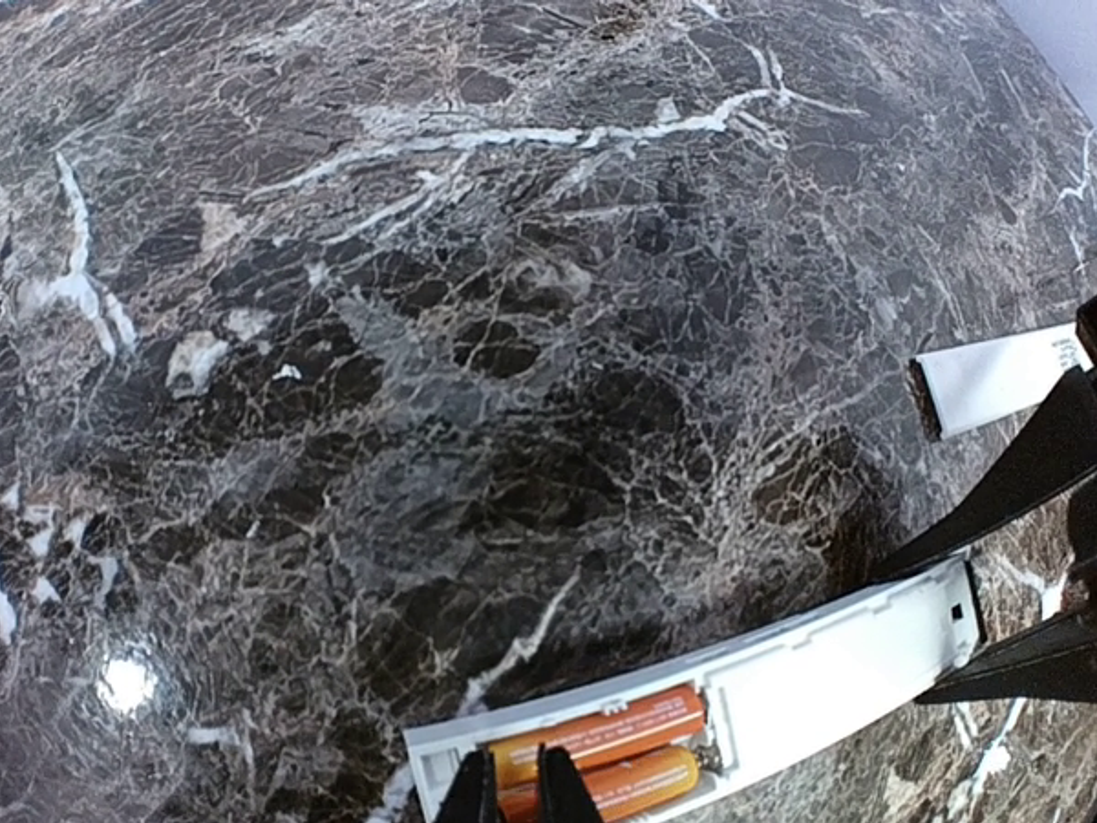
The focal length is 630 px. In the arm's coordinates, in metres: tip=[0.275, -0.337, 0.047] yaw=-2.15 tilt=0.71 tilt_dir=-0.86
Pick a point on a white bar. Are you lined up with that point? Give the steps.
White bar: at (980, 383)
Going straight down, the gripper lands at: (481, 733)
Gap right in the image ≈ 0.179 m
Gap up in the image ≈ 0.091 m
Image right, in the arm's axes = (cos(yaw), sin(yaw)) = (cos(-2.15), sin(-2.15)) = (-0.547, -0.837)
Image up, in the arm's axes = (-sin(yaw), cos(yaw)) = (0.837, -0.547)
Move = gap right * image right + gap up * image up = 0.179 * (-0.547, -0.837) + 0.091 * (0.837, -0.547) = (-0.022, -0.200) m
Target = tip + move = (0.275, -0.337) + (-0.022, -0.200) = (0.253, -0.537) m
Length of the move = sqrt((-0.022)^2 + (-0.200)^2) = 0.201 m
Lined up (within 0.02 m)? 0.201 >= 0.02, so no
